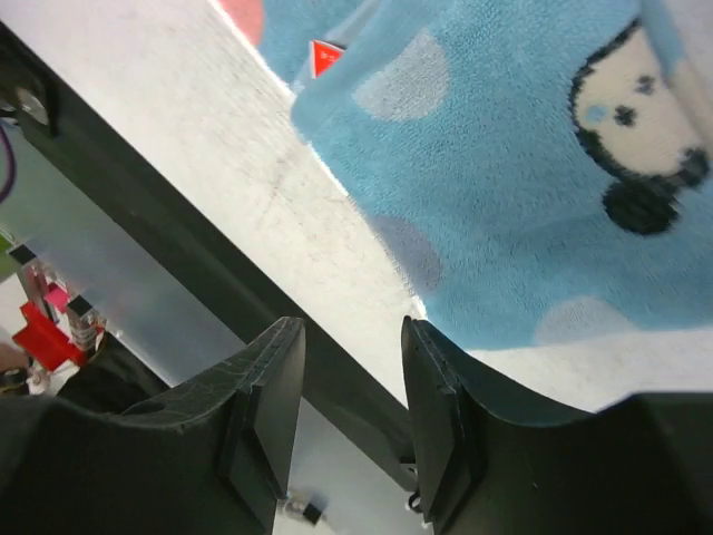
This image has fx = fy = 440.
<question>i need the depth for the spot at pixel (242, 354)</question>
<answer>10.5 cm</answer>
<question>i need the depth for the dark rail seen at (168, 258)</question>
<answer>40.6 cm</answer>
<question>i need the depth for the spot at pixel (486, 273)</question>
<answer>18.1 cm</answer>
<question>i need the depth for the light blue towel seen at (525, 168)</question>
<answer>14.1 cm</answer>
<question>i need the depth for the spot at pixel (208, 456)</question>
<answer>5.8 cm</answer>
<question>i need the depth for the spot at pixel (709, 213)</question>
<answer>12.0 cm</answer>
